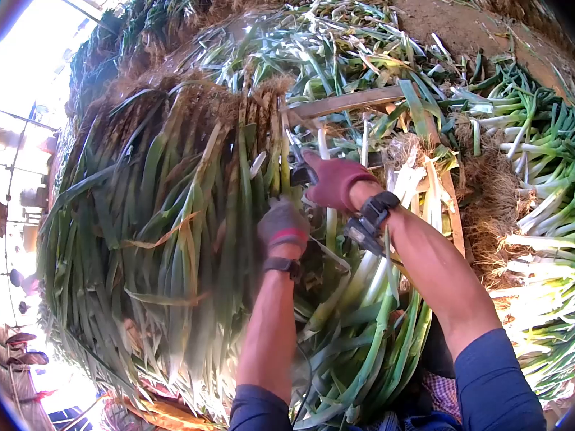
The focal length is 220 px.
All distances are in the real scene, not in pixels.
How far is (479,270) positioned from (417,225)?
0.578 m

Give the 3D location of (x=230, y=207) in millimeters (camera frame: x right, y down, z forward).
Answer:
(-120, -17, 452)

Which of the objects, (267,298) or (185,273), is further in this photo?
(185,273)

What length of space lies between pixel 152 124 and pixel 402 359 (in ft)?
2.520

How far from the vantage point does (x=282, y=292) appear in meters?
0.313

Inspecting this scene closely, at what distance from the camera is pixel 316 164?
14.13 inches

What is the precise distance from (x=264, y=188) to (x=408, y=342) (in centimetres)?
41.6

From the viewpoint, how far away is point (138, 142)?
1.417 ft

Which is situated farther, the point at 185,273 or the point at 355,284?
the point at 355,284

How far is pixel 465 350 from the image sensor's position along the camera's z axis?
142 mm

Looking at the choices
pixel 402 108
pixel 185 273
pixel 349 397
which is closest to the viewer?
pixel 349 397

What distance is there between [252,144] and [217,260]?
27.8cm

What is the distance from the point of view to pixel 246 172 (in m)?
0.451

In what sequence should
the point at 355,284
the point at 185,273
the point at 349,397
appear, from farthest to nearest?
1. the point at 355,284
2. the point at 185,273
3. the point at 349,397

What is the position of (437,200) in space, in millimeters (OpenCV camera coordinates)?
(308, -32, 376)

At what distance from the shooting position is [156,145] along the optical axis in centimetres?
40.4

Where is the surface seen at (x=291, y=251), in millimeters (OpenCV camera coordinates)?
(7, 58, 359)

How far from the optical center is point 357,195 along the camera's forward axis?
28.3cm

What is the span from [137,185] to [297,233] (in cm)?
35.7

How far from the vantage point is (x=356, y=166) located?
13.10 inches

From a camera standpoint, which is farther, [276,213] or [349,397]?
[276,213]

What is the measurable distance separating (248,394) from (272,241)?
0.248 meters

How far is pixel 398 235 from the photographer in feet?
0.805
